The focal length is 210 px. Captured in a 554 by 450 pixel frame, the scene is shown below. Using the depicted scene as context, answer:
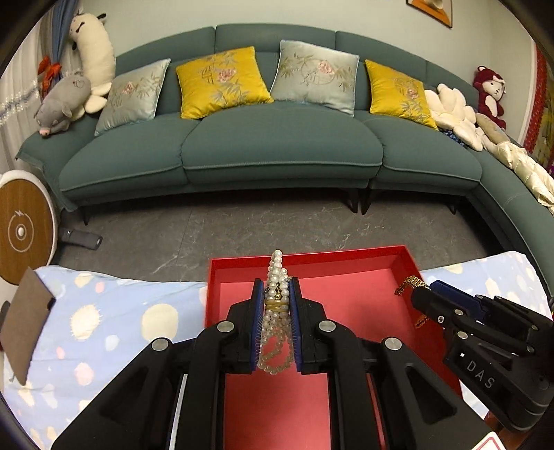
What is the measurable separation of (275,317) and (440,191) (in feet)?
3.419

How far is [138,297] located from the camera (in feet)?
0.748

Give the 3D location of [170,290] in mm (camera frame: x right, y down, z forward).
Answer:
(-136, 73, 241)

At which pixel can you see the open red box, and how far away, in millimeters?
[346, 277], 264 millimeters

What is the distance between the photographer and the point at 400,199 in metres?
1.039

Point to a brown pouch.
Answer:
[24, 322]

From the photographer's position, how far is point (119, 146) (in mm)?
626

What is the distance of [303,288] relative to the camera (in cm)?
25.3

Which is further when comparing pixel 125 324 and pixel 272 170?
pixel 272 170

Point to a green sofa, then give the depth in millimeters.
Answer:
(270,145), 635 millimeters

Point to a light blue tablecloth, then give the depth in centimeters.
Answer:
(104, 322), 19.5 centimeters

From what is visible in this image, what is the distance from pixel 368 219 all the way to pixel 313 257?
0.783 meters

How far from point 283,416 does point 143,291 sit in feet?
0.733

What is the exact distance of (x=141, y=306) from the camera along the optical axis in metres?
0.220

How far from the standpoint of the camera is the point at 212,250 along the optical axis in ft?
2.565

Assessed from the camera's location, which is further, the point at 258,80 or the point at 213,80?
the point at 258,80

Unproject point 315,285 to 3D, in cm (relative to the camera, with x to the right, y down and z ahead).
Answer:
(4.6, 6.5, 25.6)

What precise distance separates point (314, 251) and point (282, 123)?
484 mm

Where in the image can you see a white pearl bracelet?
(276, 312)

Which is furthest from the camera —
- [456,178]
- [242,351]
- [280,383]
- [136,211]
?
[136,211]

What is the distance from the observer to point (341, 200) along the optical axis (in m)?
1.004

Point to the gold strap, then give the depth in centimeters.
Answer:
[409,283], 15.2 centimeters

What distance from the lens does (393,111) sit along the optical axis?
0.842 m
